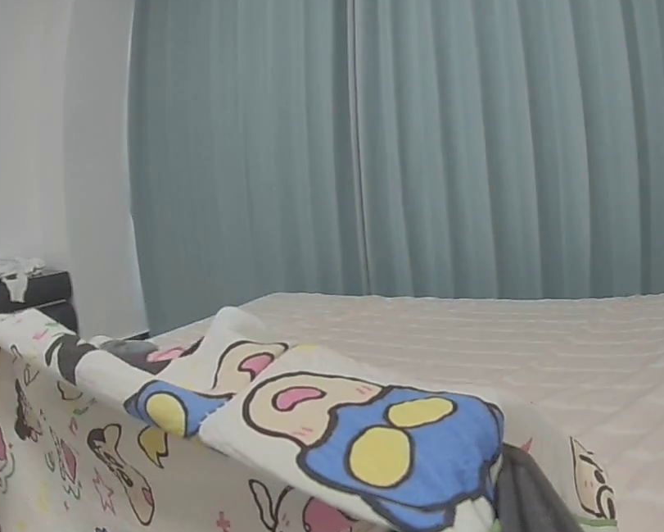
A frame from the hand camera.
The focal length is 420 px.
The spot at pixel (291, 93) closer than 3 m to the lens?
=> yes
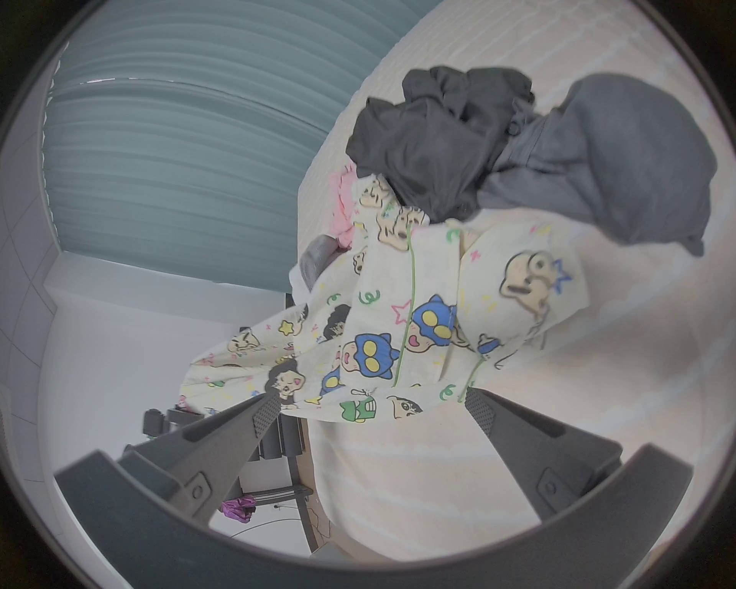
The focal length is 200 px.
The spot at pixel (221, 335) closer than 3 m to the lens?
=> yes
